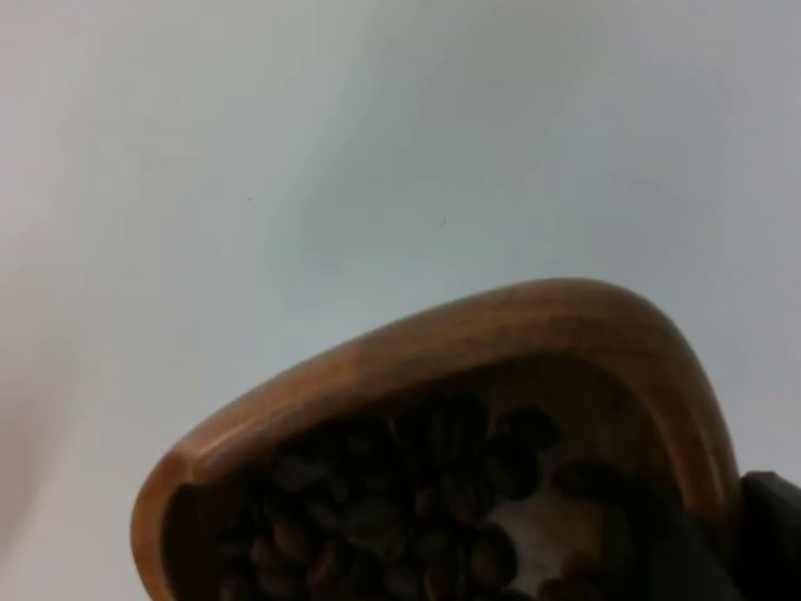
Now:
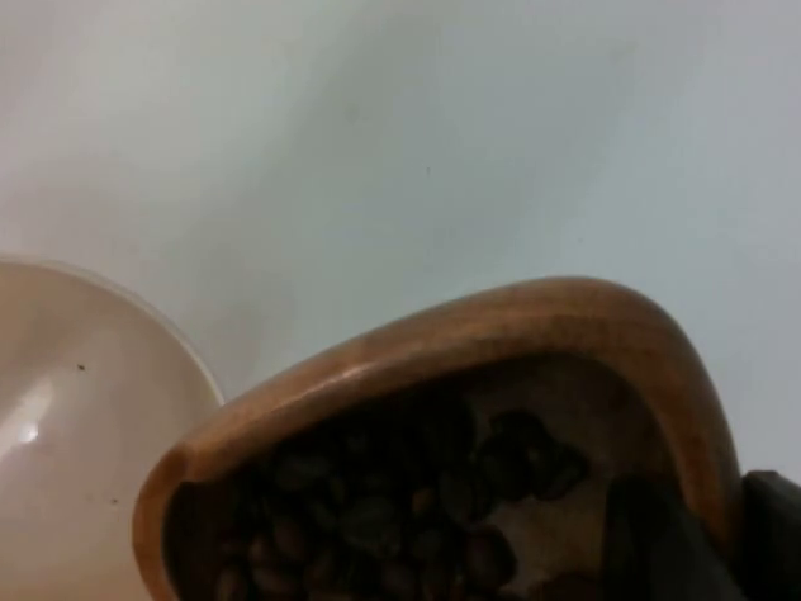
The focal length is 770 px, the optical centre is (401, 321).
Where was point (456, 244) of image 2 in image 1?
[297, 265]
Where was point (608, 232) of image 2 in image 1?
[467, 200]
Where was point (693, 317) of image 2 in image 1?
[596, 266]
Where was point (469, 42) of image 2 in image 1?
[252, 43]
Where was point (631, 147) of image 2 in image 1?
[470, 97]
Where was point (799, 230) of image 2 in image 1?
[707, 124]
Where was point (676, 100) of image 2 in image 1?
[510, 25]
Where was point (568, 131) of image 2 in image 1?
[390, 103]
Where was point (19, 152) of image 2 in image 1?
out of view
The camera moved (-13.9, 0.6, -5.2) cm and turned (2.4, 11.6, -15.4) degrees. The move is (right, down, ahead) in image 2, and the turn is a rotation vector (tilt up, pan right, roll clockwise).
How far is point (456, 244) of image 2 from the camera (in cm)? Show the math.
In image 1: (297, 265)
Lens distortion: small
Without the rotation = (297, 265) rotated by (-2.4, -11.6, 15.4) degrees = (150, 247)
Disparity in x = 150 - 456 = -306 px
Pixels from centre = 150 - 401 = -251 px
Depth = (focal length · move right - pixels from centre · move ahead) / disparity = (770 · (-13.9) - (-251) · (-5.2)) / (-306) = (-10703 - 1305.2) / (-306) = -12008.2 / (-306) = 39.2 cm
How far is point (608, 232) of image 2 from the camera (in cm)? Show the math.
In image 1: (467, 200)
Lens distortion: small
Without the rotation = (467, 200) rotated by (-2.4, -11.6, 15.4) degrees = (338, 234)
Disparity in x = 338 - 608 = -270 px
Pixels from centre = 338 - 401 = -63 px
Depth = (focal length · move right - pixels from centre · move ahead) / disparity = (770 · (-13.9) - (-63) · (-5.2)) / (-270) = (-10703 - 327.6) / (-270) = -11030.6 / (-270) = 40.9 cm
